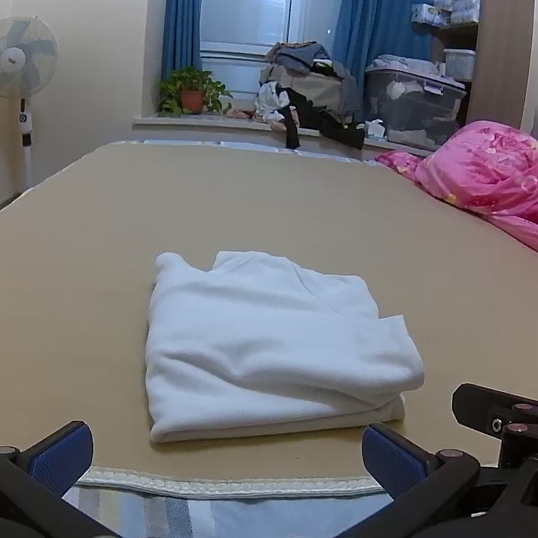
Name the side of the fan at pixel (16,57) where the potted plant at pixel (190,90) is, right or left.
right
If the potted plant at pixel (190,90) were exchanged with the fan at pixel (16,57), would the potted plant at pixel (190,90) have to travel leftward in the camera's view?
yes
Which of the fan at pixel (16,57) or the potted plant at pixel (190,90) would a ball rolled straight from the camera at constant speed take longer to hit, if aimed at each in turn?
the potted plant
